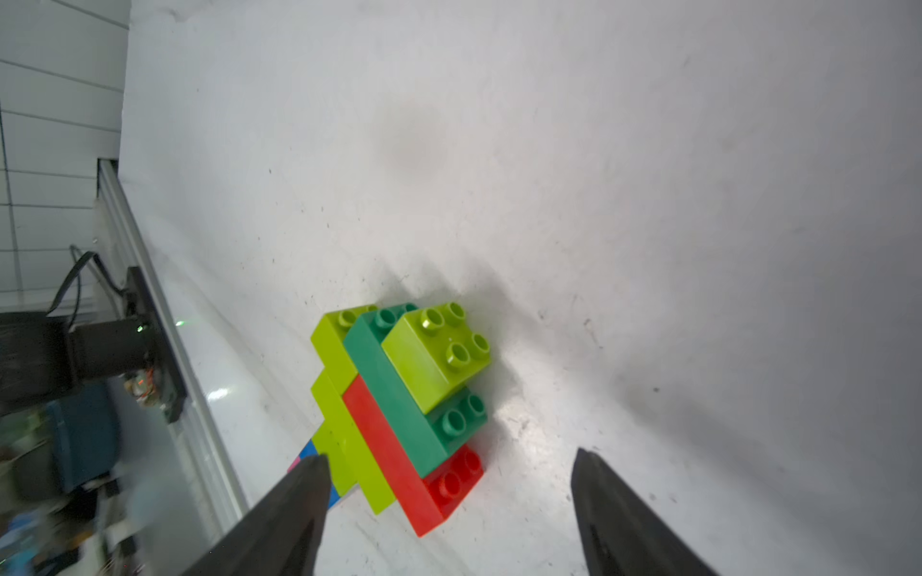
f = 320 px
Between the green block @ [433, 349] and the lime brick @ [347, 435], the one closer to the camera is the green block.
